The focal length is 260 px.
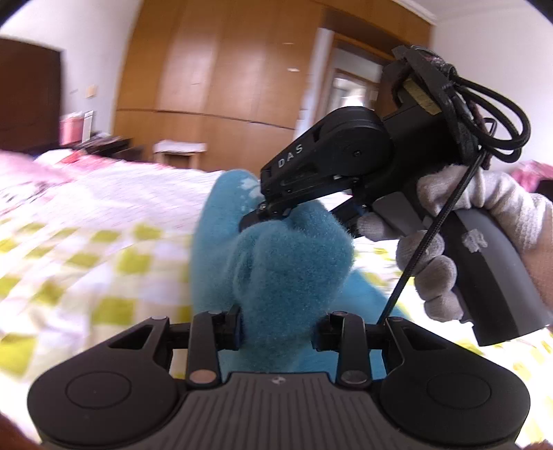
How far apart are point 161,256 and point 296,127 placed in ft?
6.39

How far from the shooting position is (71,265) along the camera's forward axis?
0.946 ft

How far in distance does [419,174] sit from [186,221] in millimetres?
489

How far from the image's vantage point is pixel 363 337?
3.18 inches

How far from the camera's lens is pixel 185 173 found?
0.96 meters

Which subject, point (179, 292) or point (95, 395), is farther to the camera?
point (179, 292)

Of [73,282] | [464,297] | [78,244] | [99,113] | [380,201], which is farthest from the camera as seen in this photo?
[99,113]

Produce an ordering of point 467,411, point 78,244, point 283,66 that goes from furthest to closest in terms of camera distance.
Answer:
point 283,66, point 78,244, point 467,411

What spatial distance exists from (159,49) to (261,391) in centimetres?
234.0

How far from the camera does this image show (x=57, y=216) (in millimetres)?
433

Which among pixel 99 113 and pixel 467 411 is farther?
pixel 99 113

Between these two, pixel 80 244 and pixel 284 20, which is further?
pixel 284 20

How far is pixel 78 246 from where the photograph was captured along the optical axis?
345 millimetres

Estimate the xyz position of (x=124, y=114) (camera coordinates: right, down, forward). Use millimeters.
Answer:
(-1267, -1047, 1668)

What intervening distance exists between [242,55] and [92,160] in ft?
4.74

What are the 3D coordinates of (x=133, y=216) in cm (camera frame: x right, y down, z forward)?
(-32.3, -5.4, 51.2)

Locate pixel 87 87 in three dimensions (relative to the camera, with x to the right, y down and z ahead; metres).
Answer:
(-1.297, -1.043, 1.152)

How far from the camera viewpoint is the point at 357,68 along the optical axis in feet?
9.92

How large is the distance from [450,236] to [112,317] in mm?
319

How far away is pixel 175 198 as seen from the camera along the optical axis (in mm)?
670

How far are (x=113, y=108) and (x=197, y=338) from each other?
92.23 inches

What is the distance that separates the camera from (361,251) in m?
0.56

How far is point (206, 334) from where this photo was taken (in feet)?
0.27
